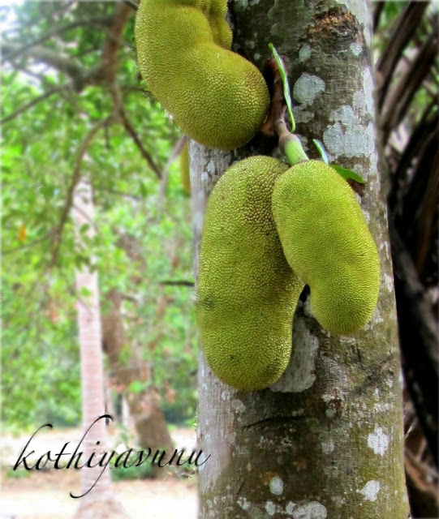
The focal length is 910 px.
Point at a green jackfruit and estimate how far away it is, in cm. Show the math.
Pixel: (246, 280)
Edge pixels: (244, 160), (247, 390)
Size in pixels = √((247 − 244)² + (390 − 160)²) = 230 px
Actual size ≈ 34.8 cm
Depth = focal length × actual size / size in pixels = 910 × 34.8 / 230 = 137.7 cm
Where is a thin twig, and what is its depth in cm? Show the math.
Pixel: (73, 186)
Edge pixels: (49, 267), (112, 114)
Size in pixels = √((112 − 49)² + (267 − 114)²) = 165 px
Actual size ≈ 57.1 cm
Depth = focal length × actual size / size in pixels = 910 × 57.1 / 165 = 314.9 cm
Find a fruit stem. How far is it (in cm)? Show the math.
Pixel: (292, 148)
Edge pixels: (282, 133), (301, 161)
Size in pixels = √((301 − 282)² + (161 − 133)²) = 34 px
Actual size ≈ 5.2 cm
Depth = focal length × actual size / size in pixels = 910 × 5.2 / 34 = 139.2 cm
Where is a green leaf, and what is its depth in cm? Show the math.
Pixel: (285, 84)
Edge pixels: (271, 43), (294, 130)
Size in pixels = √((294 − 271)² + (130 − 43)²) = 90 px
Actual size ≈ 14.2 cm
Depth = focal length × actual size / size in pixels = 910 × 14.2 / 90 = 143.6 cm
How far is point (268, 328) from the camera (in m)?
1.369
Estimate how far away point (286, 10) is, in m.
1.501
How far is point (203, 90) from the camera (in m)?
1.415
